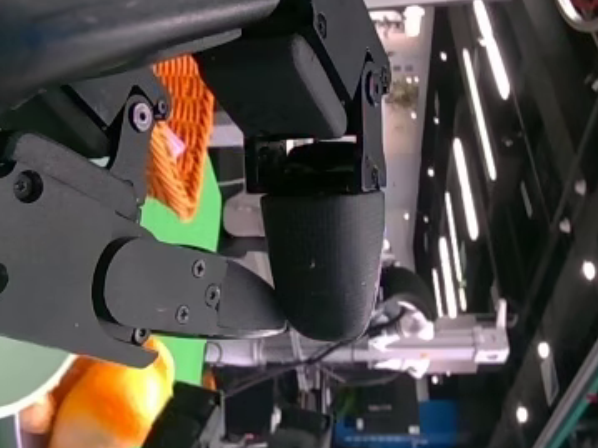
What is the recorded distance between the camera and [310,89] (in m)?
0.11

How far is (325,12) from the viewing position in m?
0.11

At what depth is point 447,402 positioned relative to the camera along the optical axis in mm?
6910

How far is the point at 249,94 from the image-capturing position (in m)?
0.11

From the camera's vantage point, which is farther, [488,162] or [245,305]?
[488,162]

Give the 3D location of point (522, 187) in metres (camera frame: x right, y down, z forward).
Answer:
(2.277, -0.377, 6.636)

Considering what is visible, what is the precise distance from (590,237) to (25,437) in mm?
5914

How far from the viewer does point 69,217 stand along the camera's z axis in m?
0.10

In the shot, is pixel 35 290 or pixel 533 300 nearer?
pixel 35 290

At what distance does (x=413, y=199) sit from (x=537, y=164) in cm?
125.0

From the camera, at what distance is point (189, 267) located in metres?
0.12

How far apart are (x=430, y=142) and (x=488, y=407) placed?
2.86 meters

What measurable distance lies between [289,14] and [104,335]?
6.1 centimetres

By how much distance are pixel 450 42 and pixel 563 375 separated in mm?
3326

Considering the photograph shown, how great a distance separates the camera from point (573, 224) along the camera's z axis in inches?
234.37

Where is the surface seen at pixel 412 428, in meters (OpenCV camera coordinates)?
(0.619, 1.115, 3.624)

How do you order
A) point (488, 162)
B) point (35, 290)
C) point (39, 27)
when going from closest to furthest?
point (39, 27) < point (35, 290) < point (488, 162)

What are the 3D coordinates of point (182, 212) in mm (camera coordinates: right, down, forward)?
(-80, -8, 450)

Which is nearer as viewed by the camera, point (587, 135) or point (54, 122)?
point (54, 122)

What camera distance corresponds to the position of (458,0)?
136.9 cm

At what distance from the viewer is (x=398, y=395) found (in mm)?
3634

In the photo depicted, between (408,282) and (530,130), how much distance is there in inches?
179.89

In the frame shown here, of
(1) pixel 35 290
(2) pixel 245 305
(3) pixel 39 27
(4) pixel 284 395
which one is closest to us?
(3) pixel 39 27
